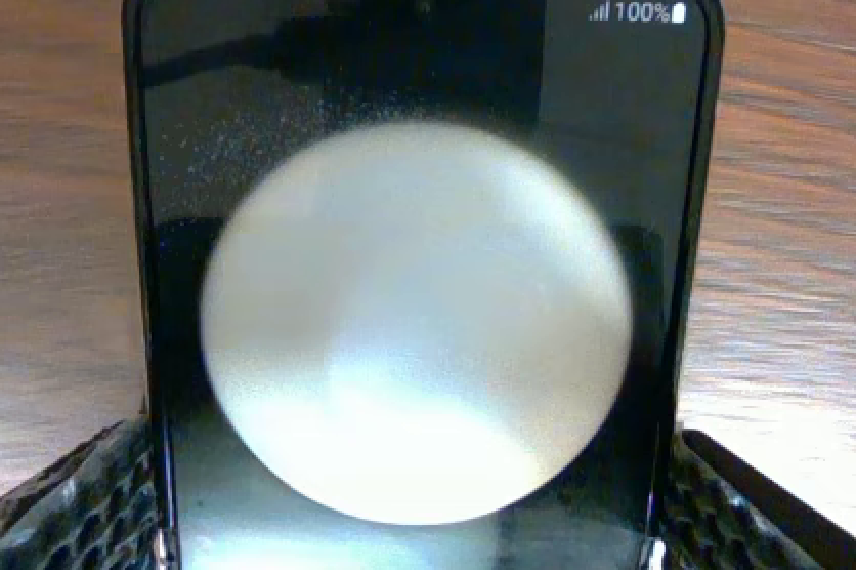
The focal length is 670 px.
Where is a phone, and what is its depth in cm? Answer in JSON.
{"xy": [351, 58], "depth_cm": 7.3}
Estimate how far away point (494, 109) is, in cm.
7.5
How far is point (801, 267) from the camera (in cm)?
10.1
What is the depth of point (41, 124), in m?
0.085
